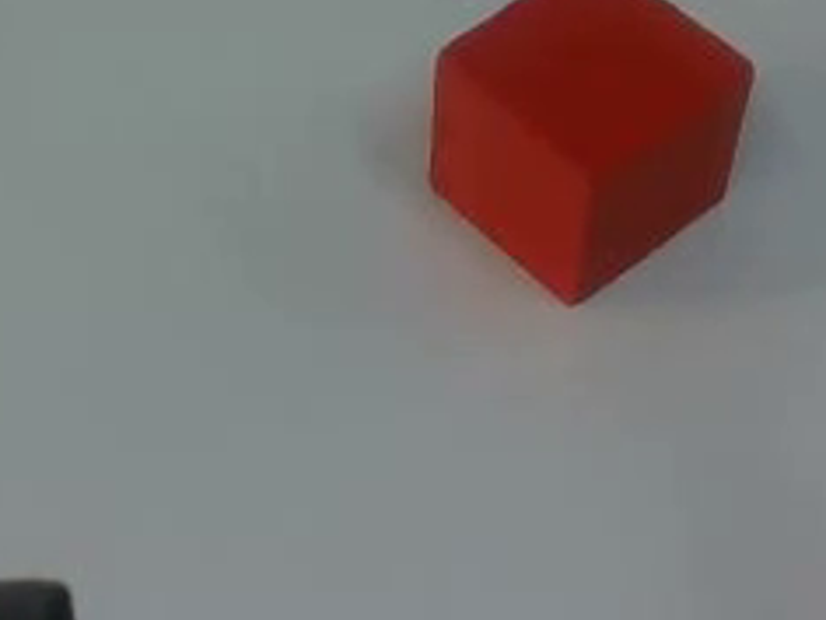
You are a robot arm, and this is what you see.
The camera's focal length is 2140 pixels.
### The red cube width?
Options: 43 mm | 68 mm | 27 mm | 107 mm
68 mm

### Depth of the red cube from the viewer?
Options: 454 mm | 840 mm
454 mm

